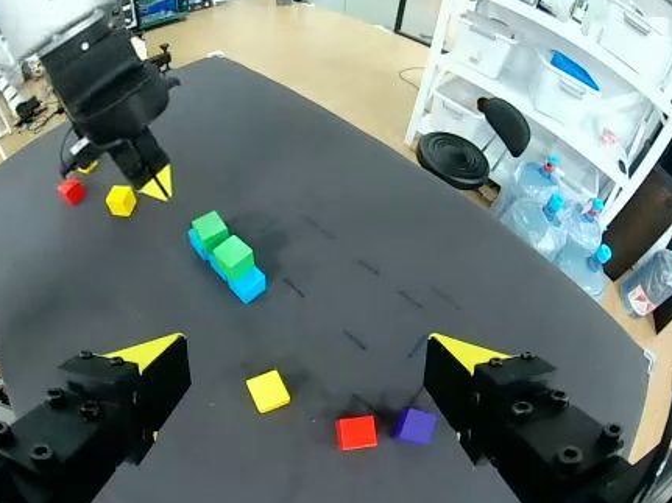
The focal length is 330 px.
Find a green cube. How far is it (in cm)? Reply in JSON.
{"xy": [234, 257], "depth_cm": 31.6}
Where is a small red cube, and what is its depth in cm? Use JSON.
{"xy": [356, 430], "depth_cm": 24.6}
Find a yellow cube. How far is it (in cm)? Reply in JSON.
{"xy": [268, 391], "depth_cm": 26.4}
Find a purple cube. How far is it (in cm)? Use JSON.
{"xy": [413, 429], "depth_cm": 24.7}
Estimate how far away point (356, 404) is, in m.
0.289
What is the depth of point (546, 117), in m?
1.116
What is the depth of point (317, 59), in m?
2.427
